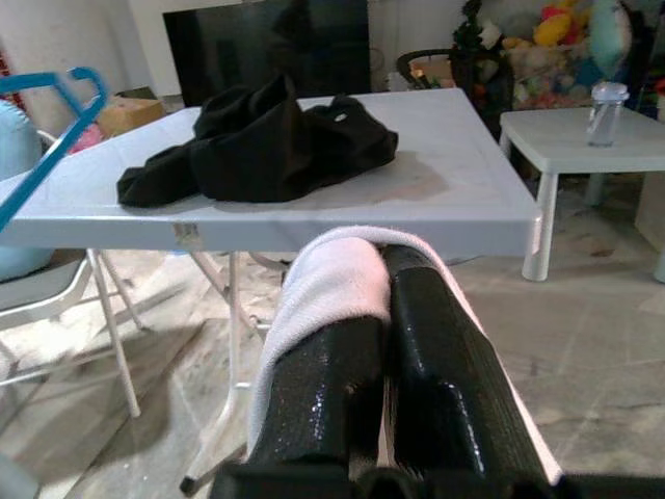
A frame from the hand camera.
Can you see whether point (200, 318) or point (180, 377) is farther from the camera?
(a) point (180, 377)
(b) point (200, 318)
b
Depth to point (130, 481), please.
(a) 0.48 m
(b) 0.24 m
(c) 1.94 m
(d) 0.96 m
d
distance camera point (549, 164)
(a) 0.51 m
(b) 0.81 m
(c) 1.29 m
c
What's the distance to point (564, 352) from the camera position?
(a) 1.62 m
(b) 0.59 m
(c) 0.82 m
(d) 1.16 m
d
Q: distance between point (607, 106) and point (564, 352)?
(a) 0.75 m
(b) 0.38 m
a
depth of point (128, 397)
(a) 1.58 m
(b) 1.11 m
b
